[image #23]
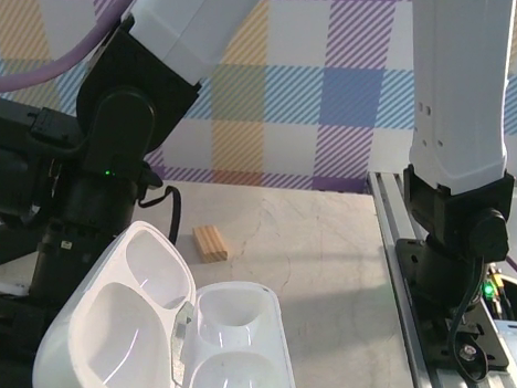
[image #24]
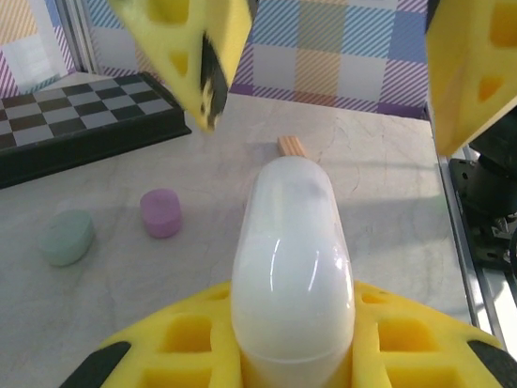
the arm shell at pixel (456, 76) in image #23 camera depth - 29.7 cm
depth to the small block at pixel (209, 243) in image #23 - 51.9 cm
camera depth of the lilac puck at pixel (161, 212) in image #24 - 38.7 cm
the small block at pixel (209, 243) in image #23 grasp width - 3.3 cm
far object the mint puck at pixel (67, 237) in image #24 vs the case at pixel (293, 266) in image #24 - the mint puck
